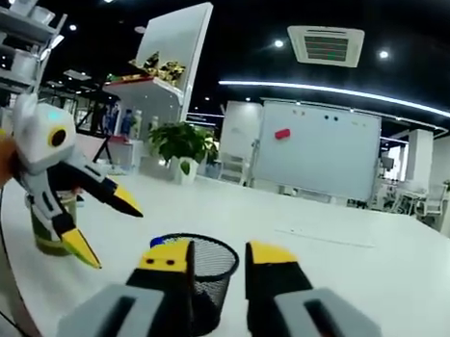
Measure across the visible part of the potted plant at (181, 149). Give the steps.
True span ≈ 24.2 cm
Edges: (166, 160), (206, 134)
Span in pixels = √((206 - 166)² + (160 - 134)²) = 48 px
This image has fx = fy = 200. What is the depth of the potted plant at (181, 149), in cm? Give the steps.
Distance from the camera = focal length × true span / span in pixels = 200 × 24.2 / 48 = 100.8 cm
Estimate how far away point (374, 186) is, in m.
1.064
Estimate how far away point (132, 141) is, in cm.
102.8
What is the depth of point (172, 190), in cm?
83.3
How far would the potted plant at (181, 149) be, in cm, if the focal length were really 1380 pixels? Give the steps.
Distance from the camera = focal length × true span / span in pixels = 1380 × 24.2 / 48 = 695.8 cm
